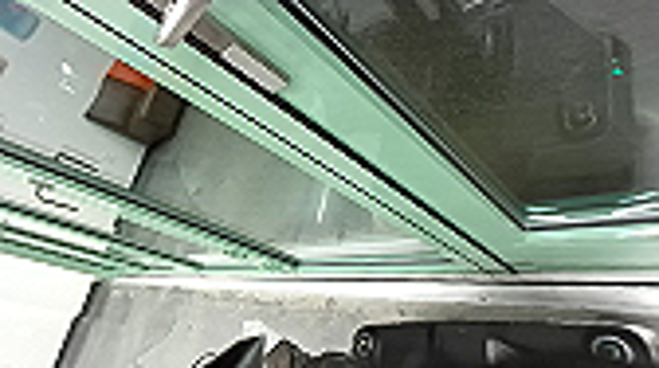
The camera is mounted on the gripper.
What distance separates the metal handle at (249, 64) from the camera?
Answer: 0.409 meters.
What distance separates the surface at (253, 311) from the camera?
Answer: 1.861 meters.
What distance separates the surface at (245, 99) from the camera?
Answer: 0.479 meters.
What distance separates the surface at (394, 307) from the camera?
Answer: 1.315 meters.
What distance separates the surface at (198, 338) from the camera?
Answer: 2.095 meters.
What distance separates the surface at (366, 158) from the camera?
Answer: 0.592 meters.
